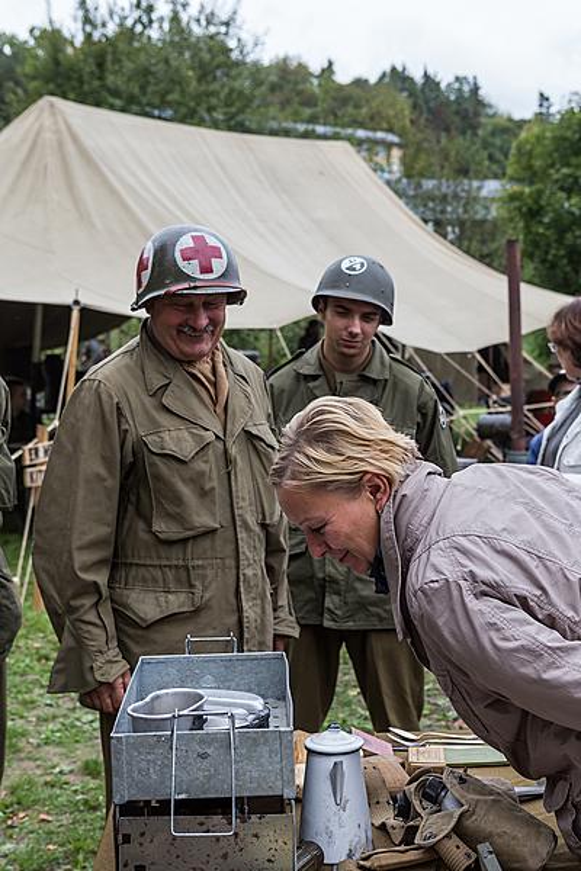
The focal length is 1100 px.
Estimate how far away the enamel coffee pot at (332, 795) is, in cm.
191.2
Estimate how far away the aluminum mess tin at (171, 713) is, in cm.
185.5
